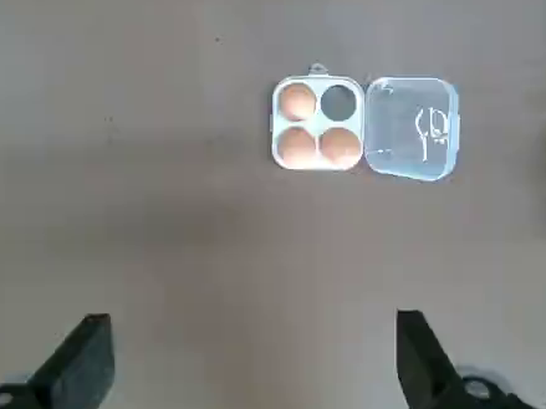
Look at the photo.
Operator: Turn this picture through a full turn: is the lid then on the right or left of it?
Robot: Right
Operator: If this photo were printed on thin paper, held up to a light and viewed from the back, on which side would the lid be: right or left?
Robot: Left
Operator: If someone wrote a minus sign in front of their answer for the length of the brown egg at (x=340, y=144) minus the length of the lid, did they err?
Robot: No
